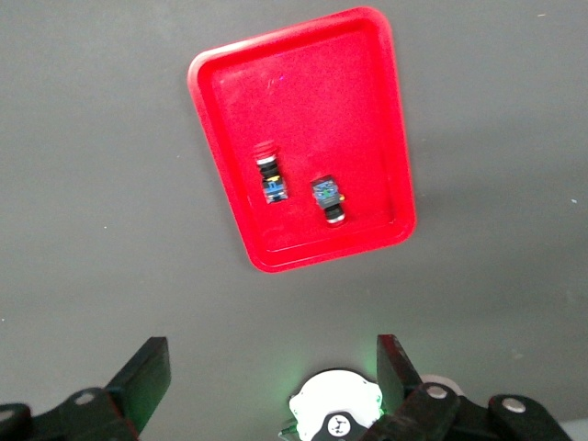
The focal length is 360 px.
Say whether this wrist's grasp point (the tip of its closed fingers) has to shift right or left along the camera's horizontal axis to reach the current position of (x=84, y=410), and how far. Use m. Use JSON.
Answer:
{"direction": "left", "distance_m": 0.049}

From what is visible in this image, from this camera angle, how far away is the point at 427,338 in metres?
0.68

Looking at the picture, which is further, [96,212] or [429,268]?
[429,268]

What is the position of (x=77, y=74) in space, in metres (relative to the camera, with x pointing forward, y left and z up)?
(0.479, 0.298, 0.203)

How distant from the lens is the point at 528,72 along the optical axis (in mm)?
490

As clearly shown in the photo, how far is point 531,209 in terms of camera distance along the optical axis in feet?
1.89

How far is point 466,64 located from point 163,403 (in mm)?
816

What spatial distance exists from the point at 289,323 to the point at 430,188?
341 millimetres

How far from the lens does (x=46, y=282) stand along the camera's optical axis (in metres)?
0.61

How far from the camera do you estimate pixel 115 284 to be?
2.009 feet

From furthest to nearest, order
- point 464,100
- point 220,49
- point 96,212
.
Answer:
point 96,212 > point 464,100 > point 220,49

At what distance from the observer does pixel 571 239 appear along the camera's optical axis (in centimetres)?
59.9

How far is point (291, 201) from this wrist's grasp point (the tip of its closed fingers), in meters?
0.41

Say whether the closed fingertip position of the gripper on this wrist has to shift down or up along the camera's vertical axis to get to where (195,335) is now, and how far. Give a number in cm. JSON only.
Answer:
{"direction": "down", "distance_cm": 14.5}

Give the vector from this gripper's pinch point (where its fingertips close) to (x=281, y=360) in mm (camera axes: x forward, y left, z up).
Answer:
(526, 19, -202)

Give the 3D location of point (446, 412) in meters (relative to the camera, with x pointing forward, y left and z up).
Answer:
(0.096, -0.040, -0.051)

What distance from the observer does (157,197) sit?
552mm

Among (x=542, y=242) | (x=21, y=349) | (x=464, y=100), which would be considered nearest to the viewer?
(x=464, y=100)

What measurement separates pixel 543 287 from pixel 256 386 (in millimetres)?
574

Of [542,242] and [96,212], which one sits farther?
[542,242]

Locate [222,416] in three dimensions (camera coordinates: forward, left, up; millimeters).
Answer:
(749, 157, -407)

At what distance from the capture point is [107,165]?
530 millimetres

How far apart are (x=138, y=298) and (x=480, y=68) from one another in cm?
65.0

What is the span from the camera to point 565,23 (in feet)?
1.53

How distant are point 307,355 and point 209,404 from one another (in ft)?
0.79

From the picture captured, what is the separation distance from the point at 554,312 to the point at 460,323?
0.18 metres
